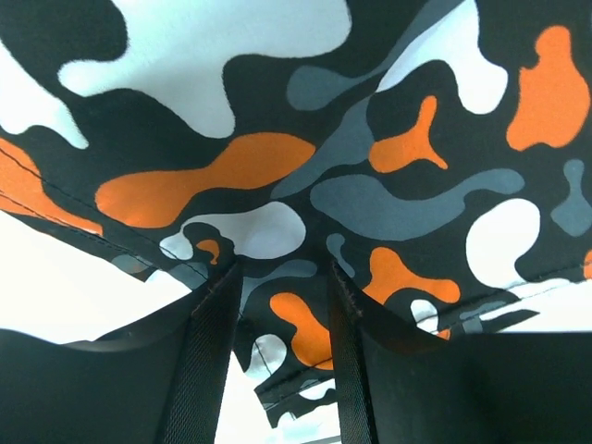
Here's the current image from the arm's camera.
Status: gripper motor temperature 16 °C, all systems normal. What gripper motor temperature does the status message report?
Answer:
The reported gripper motor temperature is 16 °C.
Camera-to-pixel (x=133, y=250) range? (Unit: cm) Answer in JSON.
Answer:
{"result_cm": 13.6}
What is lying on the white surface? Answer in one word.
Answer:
Fabric
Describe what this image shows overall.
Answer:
A piece of fabric with a camouflage-like pattern of black, orange, grey and white blobs fills most of the view. Stitched seams run near its edges, and a bright white surface shows beyond them. Two dark gripper fingers reach in from the bottom of the image.
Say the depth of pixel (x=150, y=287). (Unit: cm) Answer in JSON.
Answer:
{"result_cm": 15.0}
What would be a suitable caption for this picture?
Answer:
A robot gripper is poised over a camouflage-patterned cloth.
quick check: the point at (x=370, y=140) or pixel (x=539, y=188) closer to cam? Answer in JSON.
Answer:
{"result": "point at (x=370, y=140)"}
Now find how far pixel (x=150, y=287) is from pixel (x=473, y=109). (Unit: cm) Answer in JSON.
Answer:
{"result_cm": 13.8}
